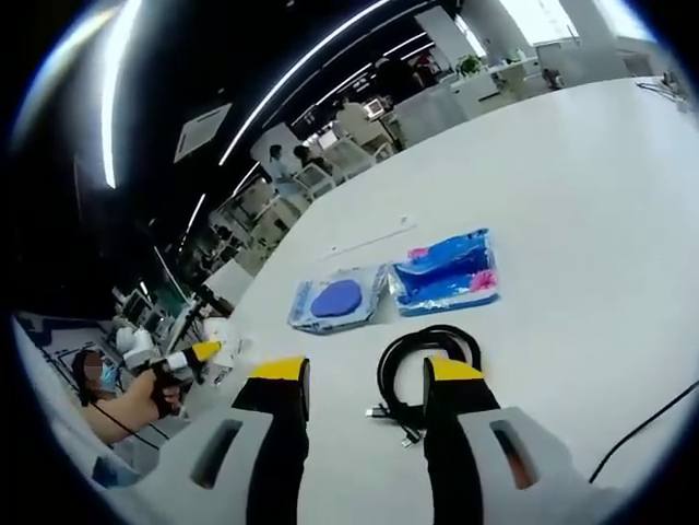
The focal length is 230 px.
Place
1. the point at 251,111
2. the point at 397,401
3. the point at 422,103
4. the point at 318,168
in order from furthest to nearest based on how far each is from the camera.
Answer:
the point at 251,111 > the point at 318,168 > the point at 422,103 > the point at 397,401

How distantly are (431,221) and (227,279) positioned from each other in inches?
86.52

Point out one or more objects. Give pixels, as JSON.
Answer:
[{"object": "coiled black cable", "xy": [419, 366]}]

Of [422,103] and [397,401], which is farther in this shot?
[422,103]

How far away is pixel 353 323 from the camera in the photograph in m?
0.322

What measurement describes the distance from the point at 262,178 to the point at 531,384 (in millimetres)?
6068

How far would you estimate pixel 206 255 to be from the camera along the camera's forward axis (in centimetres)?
457.2

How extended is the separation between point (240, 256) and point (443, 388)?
5.201 meters

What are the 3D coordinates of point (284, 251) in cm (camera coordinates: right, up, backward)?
(-30.5, 2.1, -89.2)

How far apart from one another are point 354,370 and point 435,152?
66.0 cm

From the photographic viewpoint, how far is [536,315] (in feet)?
0.548

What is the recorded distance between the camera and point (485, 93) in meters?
3.436

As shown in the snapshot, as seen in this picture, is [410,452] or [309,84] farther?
[309,84]

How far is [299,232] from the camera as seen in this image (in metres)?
0.941

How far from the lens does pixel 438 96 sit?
1141mm

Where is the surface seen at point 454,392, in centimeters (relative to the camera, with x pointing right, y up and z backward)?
(3.6, -5.1, -7.1)

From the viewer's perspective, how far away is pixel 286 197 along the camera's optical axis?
11.129 feet

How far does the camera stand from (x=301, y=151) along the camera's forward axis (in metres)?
3.015
